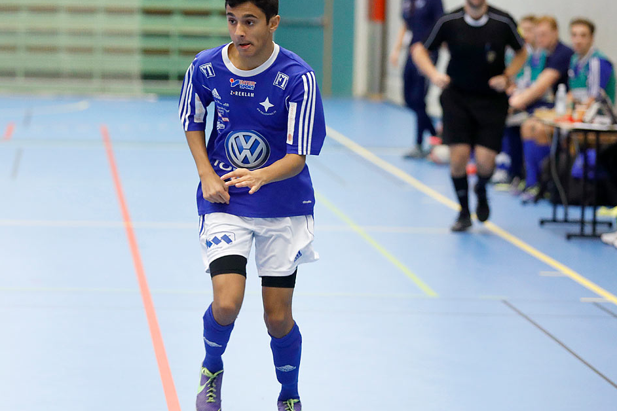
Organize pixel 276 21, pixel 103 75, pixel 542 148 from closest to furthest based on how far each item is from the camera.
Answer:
pixel 276 21, pixel 542 148, pixel 103 75

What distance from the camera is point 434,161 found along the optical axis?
86.4 feet

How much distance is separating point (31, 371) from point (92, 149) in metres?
16.0

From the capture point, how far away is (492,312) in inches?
535

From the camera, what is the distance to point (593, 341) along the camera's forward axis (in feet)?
41.1

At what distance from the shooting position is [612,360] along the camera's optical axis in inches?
466

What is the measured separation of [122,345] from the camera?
1169cm

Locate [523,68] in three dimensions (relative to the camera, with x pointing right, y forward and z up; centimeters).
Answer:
(236, 2401, 150)

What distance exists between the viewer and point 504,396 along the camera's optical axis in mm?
10547

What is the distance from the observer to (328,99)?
41864mm

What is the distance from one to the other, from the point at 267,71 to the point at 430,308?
5.27 meters

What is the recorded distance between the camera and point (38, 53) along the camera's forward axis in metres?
40.3

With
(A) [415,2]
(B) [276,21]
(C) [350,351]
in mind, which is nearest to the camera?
(B) [276,21]

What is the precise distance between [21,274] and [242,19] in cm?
651

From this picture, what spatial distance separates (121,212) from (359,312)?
612 cm

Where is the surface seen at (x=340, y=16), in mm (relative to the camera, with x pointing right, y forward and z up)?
(639, 43085, 3738)

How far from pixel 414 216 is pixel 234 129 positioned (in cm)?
1107

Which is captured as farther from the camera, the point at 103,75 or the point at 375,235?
the point at 103,75

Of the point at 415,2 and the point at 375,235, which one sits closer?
the point at 375,235

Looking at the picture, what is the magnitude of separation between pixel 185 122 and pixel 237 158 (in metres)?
0.31

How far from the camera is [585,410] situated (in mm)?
10244

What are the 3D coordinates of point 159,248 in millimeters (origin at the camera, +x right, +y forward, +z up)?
(-1123, 16445, -323)

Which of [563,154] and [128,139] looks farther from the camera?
[128,139]
